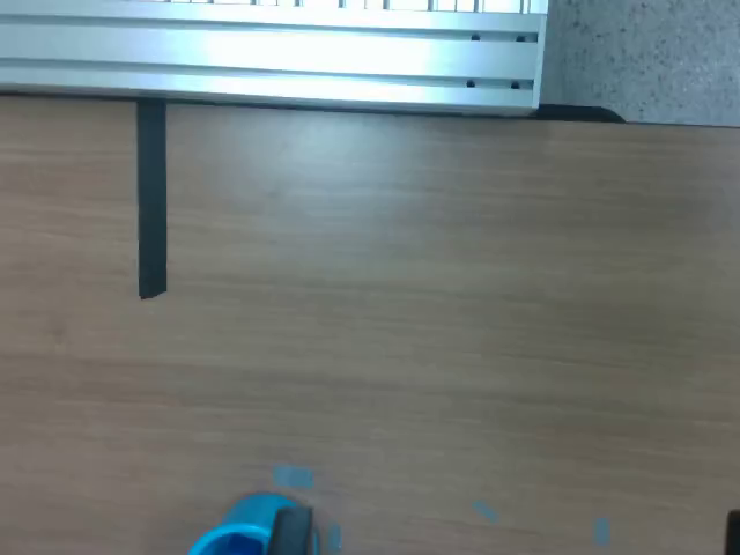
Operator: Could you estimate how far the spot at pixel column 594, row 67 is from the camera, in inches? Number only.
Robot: 46
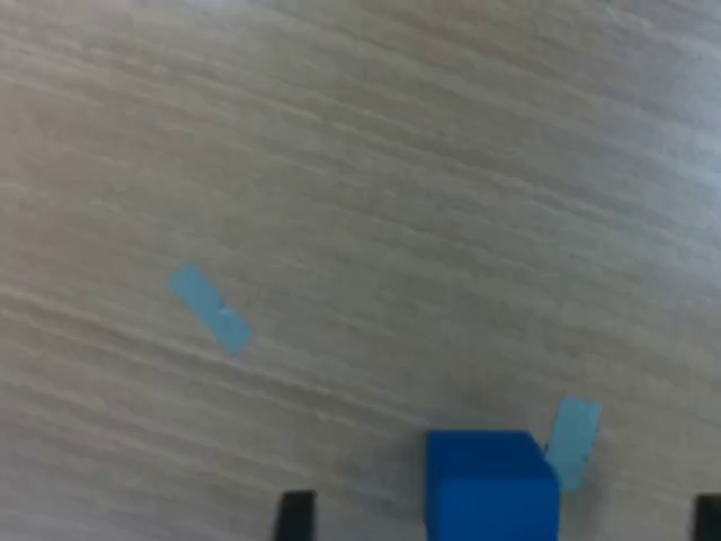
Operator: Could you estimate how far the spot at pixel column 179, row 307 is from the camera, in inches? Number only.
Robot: 6
